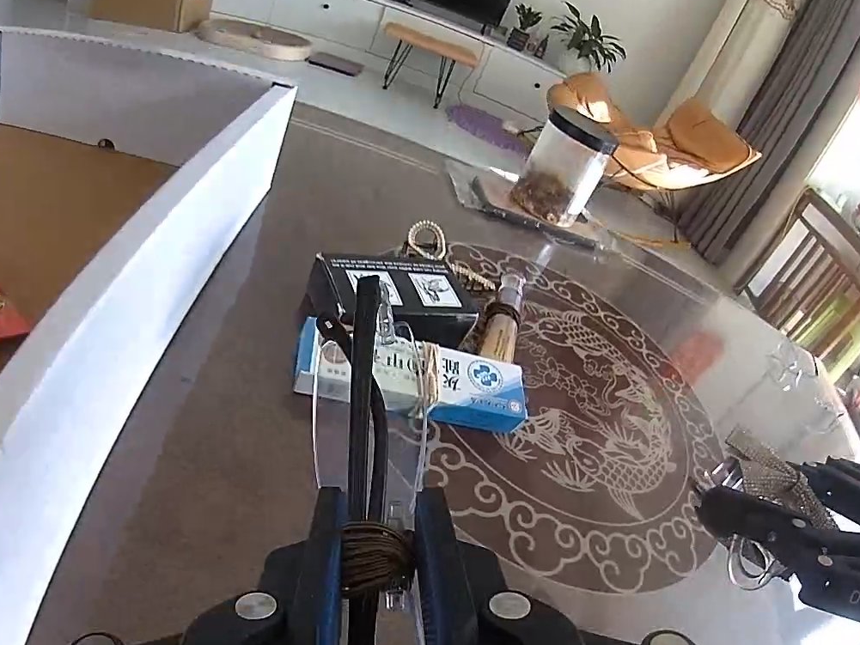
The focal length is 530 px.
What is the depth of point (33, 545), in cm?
16.6
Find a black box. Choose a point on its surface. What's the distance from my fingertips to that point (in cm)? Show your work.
Where the fingertips would meet: at (371, 508), depth ≈ 13.1 cm
Black box: at (428, 299), depth ≈ 34.6 cm
Ahead = object depth - fingertip depth = 34.6 - 13.1 = 21.5 cm
Right of the fingertips ≈ 3.7 cm
Down from the fingertips ≈ -8.2 cm
Total distance = sqrt(ahead^2 + right^2 + down^2) = sqrt(21.5^2 + 3.7^2 + (-8.2)^2) = 23.3 cm
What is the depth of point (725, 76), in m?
2.00
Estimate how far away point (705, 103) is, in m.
2.15
